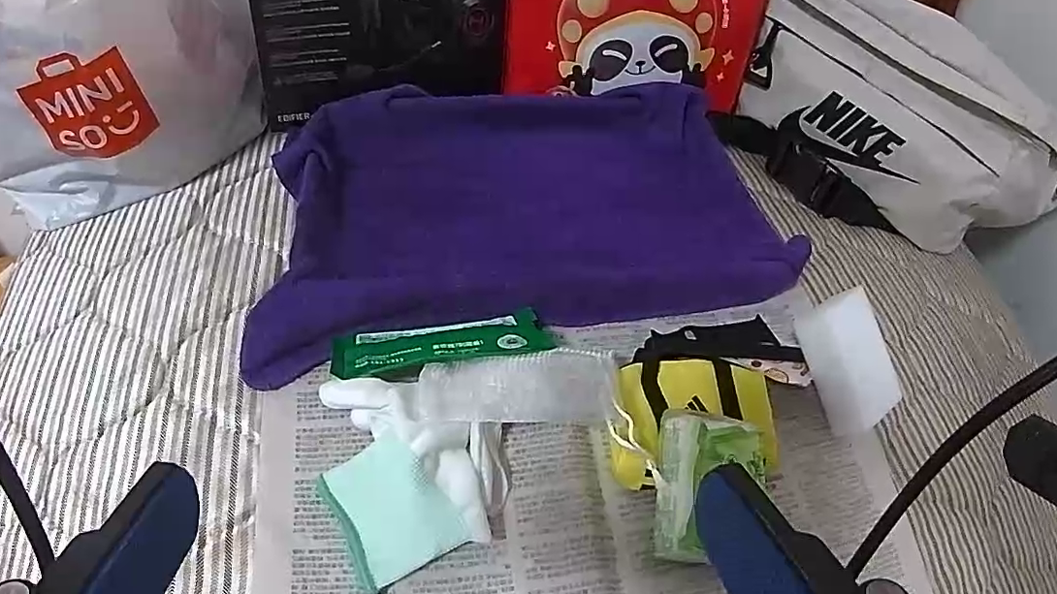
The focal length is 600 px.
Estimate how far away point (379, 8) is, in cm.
43.5
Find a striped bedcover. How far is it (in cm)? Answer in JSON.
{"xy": [111, 353], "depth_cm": 35.9}
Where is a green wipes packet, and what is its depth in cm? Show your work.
Position in the image: (509, 335)
Edge pixels: (331, 360), (543, 328)
Span in the image = sqrt((543 - 331)**2 + (360 - 328)**2) = 214 px
Actual span ~ 12.7 cm
Distance = focal length * actual span / span in the image = 600 * 12.7 / 214 = 35.6 cm
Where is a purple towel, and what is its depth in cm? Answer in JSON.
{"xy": [434, 208], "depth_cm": 43.8}
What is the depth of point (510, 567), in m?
0.272
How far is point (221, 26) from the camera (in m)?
0.431
